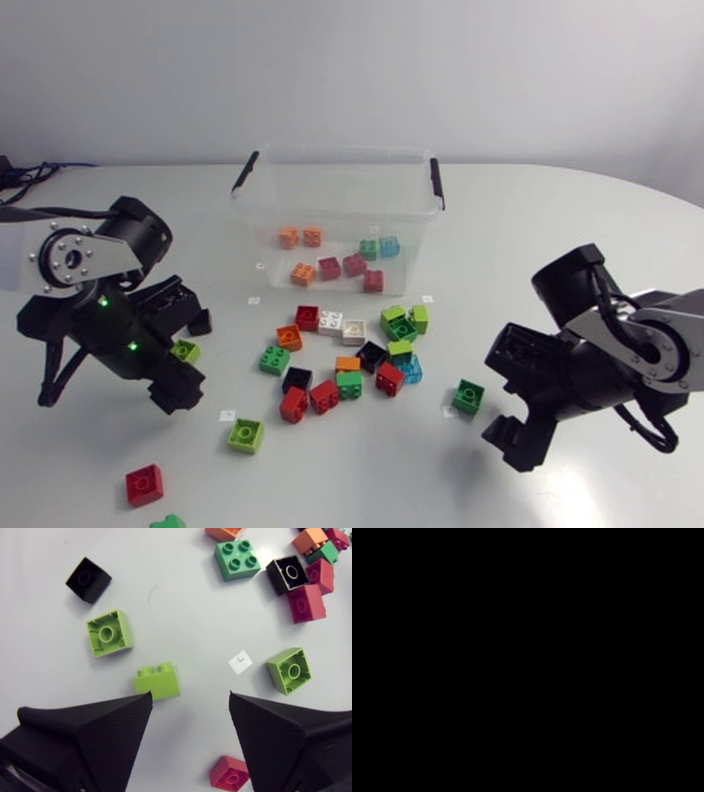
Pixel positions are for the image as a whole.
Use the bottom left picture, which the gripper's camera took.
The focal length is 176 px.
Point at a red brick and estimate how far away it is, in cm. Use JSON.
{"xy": [229, 773], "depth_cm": 13.7}
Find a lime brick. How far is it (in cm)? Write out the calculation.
Location: (157, 681)
Endpoints: (133, 687), (177, 678)
Size in pixels = √((177 − 133)² + (687 − 678)²) = 45 px
True size ≈ 3.2 cm
Depth = focal length × true size ÷ size in pixels = 176 × 3.2 ÷ 45 = 12.5 cm
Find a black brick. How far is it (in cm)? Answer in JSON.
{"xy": [88, 579], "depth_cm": 12.6}
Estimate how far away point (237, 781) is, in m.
0.139
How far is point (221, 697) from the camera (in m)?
0.153
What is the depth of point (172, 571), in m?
0.149
